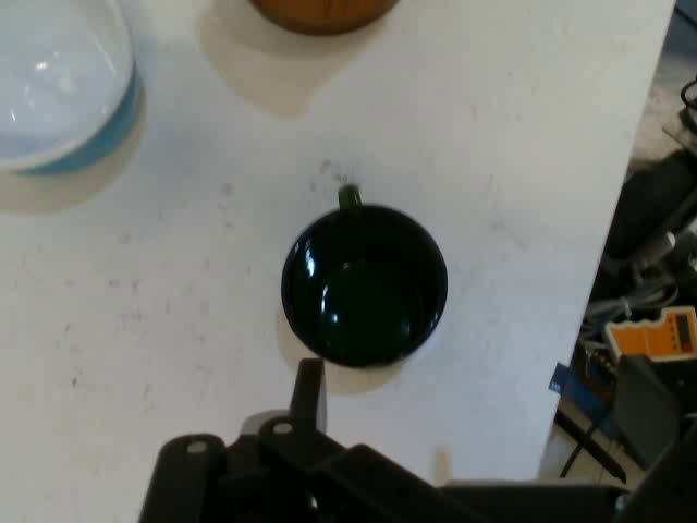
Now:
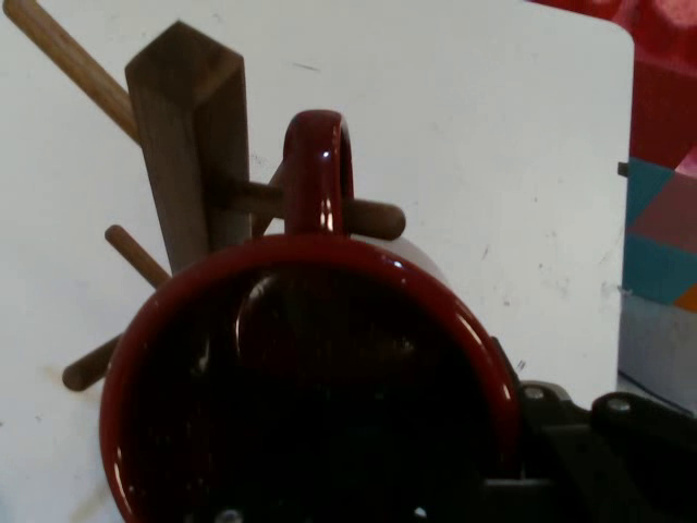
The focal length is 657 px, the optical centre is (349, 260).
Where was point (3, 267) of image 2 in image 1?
out of view
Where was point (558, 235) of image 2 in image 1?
out of view
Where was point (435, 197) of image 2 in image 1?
out of view
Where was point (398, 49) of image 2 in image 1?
out of view
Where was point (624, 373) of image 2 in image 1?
out of view
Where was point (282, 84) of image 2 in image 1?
out of view
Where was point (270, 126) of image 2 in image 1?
out of view
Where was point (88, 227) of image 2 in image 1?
out of view
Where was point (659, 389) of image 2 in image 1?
out of view
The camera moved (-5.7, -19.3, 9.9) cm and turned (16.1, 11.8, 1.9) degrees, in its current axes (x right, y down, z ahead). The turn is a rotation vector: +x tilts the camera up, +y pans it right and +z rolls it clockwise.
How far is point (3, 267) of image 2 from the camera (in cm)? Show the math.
Same point in image 1: out of view, so can't triangulate
Depth by eye ≈ 48.9 cm
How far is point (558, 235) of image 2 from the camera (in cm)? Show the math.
Same point in image 1: out of view, so can't triangulate
Depth by eye ≈ 54.7 cm
